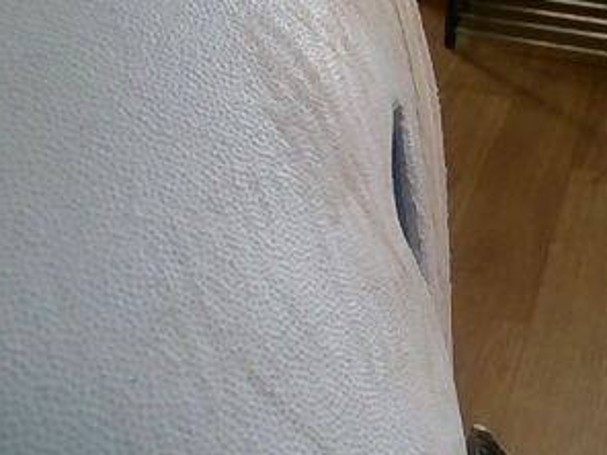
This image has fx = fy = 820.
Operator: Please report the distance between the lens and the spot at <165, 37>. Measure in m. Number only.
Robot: 0.068
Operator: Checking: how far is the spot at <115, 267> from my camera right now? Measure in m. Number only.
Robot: 0.060
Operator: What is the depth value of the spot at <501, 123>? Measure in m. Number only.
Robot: 1.058
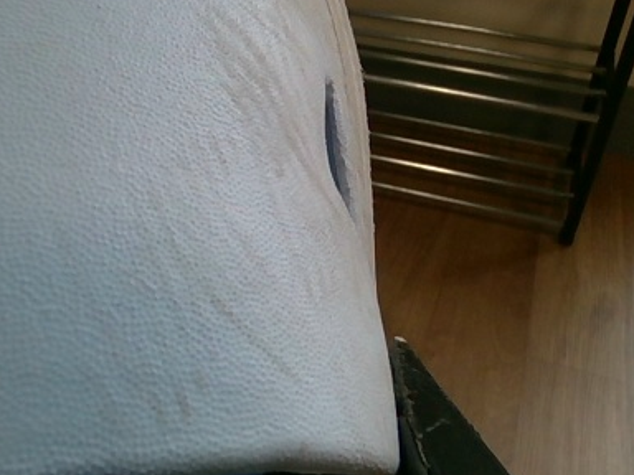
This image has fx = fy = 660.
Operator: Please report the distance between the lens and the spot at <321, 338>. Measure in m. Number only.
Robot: 0.070
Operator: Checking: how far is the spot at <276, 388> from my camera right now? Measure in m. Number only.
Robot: 0.065
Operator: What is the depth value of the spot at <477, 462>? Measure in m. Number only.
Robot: 0.071
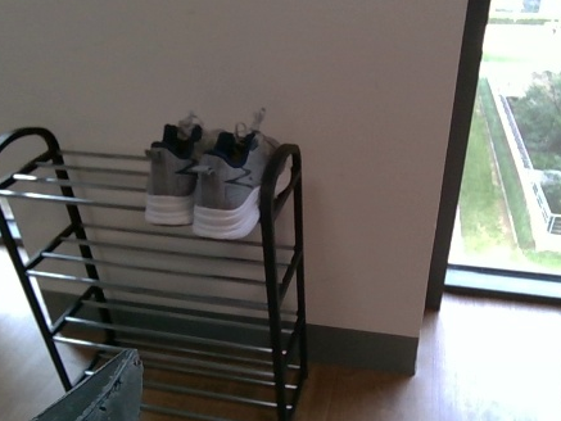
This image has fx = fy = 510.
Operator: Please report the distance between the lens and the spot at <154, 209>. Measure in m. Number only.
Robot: 0.714
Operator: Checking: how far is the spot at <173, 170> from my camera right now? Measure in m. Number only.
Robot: 0.688
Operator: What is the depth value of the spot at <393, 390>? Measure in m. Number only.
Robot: 1.050
